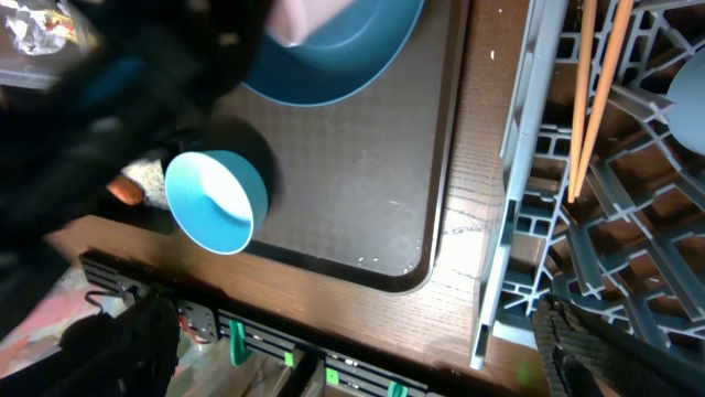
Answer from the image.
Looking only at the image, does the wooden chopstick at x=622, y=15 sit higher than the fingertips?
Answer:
Yes.
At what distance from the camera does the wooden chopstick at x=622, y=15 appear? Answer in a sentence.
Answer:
The camera is separated from the wooden chopstick at x=622, y=15 by 8.3 inches.
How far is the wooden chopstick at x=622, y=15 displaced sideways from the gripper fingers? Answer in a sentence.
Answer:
Seen from the wrist camera, the wooden chopstick at x=622, y=15 is offset from the fingertips by 6.4 inches right.
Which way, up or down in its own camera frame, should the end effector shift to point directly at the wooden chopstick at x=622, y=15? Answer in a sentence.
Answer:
To point straight at the wooden chopstick at x=622, y=15, the robot's hand shifts in its camera picture up.
